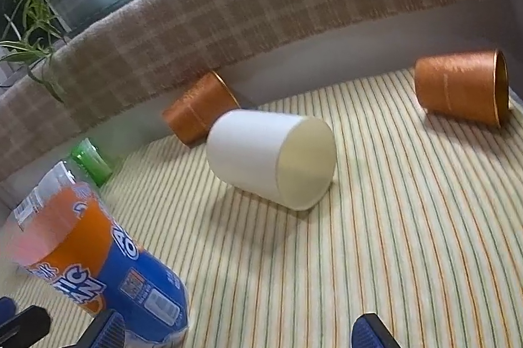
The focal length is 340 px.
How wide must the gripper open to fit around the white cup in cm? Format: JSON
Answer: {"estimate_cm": 6.7}
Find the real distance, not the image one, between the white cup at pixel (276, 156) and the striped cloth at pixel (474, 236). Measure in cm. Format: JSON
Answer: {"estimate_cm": 15.1}
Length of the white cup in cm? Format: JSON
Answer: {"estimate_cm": 11.0}
